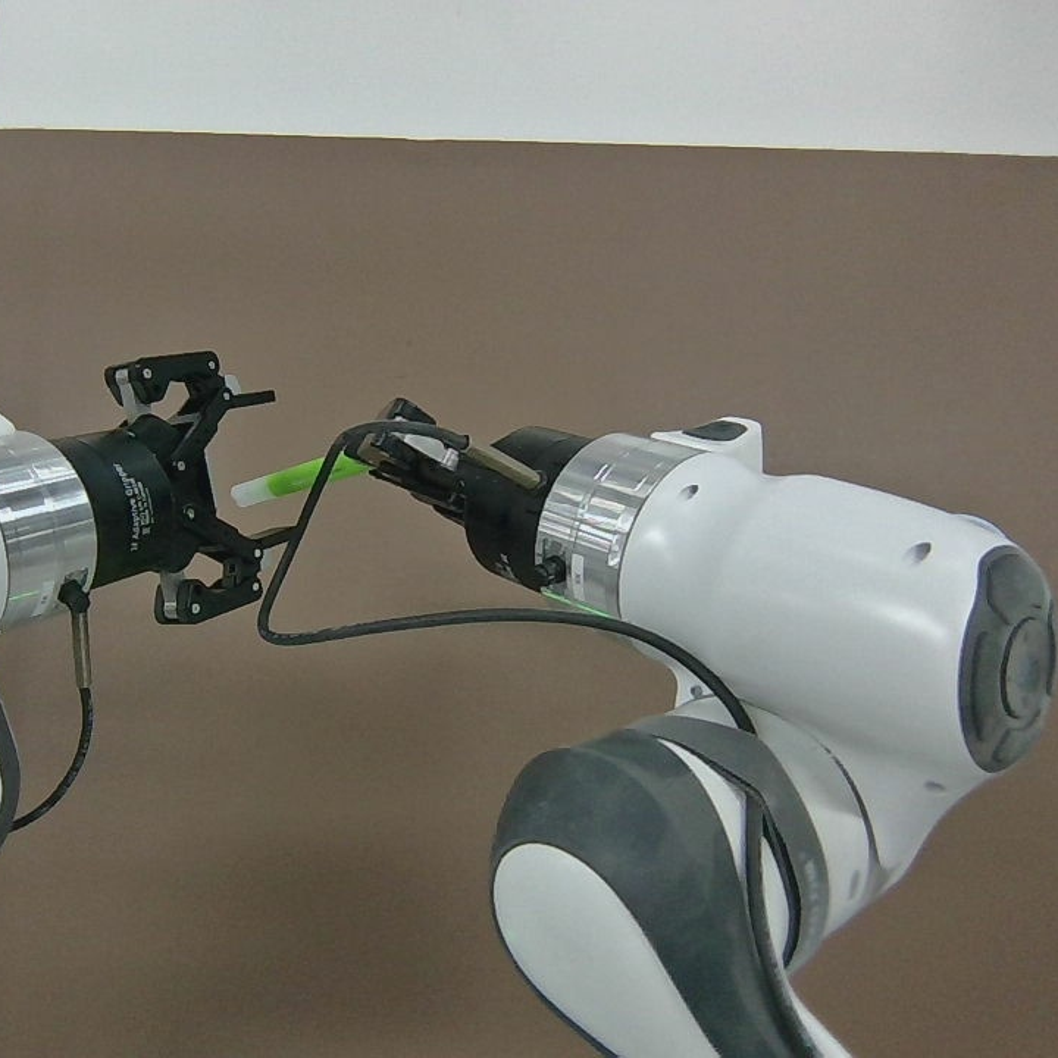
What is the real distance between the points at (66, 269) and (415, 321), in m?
0.32
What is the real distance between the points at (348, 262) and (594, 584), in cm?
59.4
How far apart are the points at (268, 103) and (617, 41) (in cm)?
33.6
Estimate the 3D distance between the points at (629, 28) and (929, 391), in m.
0.44
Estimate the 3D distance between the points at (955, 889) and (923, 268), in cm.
54.9
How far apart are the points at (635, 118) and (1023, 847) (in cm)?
72.6
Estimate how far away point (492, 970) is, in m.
0.83
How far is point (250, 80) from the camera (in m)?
0.94
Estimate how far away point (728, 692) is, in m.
0.37
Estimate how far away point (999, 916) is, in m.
0.85
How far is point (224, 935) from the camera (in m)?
0.83
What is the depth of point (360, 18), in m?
0.95
